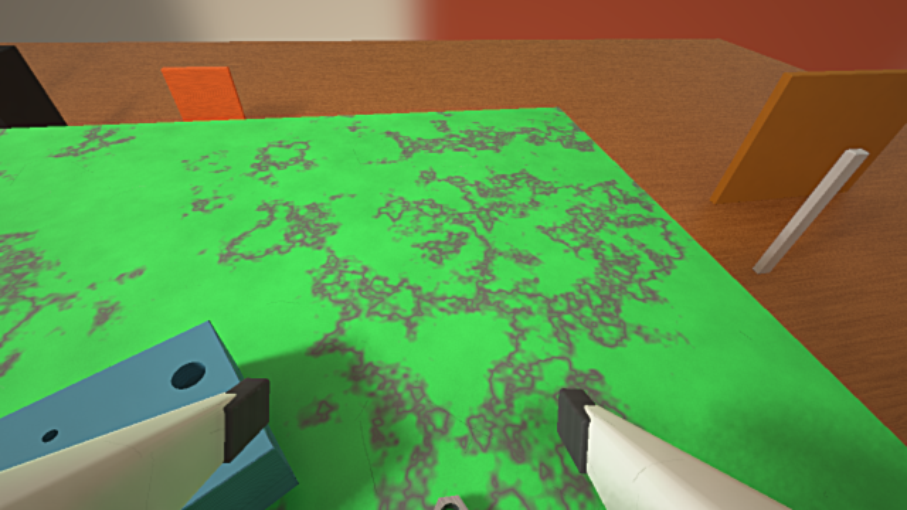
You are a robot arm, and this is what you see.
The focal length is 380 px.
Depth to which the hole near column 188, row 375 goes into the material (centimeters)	1.1
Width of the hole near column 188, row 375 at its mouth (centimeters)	1.4
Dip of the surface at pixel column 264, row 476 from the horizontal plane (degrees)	90
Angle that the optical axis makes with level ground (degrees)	42
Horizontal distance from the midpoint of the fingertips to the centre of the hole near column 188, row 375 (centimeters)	11.2
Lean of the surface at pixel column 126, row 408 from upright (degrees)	90
